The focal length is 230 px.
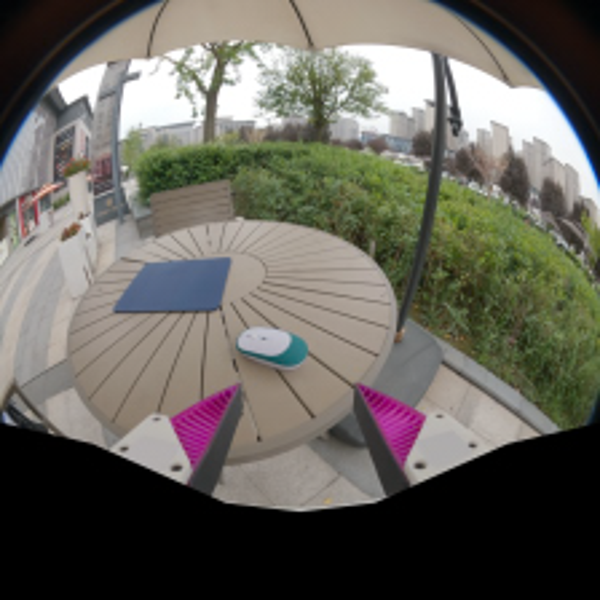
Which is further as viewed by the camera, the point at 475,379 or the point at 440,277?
the point at 440,277

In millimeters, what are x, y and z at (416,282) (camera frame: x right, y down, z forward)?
(518, -74, 956)

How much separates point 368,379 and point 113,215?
5604 millimetres

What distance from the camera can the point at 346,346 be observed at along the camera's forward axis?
354 millimetres

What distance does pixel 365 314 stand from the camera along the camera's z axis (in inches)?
16.47

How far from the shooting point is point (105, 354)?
28.9 cm

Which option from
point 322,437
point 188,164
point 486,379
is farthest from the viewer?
point 188,164

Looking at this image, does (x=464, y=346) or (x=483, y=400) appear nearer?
(x=483, y=400)

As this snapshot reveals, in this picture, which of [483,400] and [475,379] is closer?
[483,400]

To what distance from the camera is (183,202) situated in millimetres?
1093

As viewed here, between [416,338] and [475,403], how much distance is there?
596 mm

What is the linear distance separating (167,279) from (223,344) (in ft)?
0.844

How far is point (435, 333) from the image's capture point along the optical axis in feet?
4.696

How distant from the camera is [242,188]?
2715mm

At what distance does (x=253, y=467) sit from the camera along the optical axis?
781mm

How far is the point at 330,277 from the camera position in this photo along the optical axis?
1.711ft

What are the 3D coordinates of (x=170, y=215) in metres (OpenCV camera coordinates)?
(-0.705, -0.452, 1.070)

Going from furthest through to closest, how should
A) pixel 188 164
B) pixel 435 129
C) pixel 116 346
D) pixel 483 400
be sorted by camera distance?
pixel 188 164 > pixel 483 400 > pixel 435 129 > pixel 116 346

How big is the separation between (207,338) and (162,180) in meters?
3.449

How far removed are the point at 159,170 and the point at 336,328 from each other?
137.97 inches

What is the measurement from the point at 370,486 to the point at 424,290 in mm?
1302

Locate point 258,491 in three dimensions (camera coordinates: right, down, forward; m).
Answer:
(-0.169, 0.777, 0.688)

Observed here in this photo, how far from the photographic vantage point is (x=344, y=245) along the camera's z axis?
67.4cm
